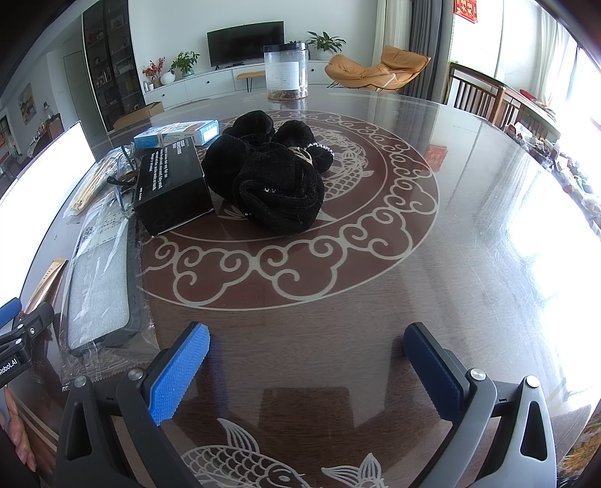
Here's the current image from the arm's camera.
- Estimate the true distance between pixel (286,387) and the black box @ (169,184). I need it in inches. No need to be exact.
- My estimate is 6 inches.
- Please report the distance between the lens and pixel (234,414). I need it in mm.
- Approximately 90 millimetres.
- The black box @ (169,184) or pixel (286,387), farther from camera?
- The more distant is the black box @ (169,184).
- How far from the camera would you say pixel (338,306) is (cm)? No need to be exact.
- That's 13 centimetres.
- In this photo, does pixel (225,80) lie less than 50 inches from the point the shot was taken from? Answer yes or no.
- no
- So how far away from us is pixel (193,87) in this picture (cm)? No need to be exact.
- It's 195 centimetres away.
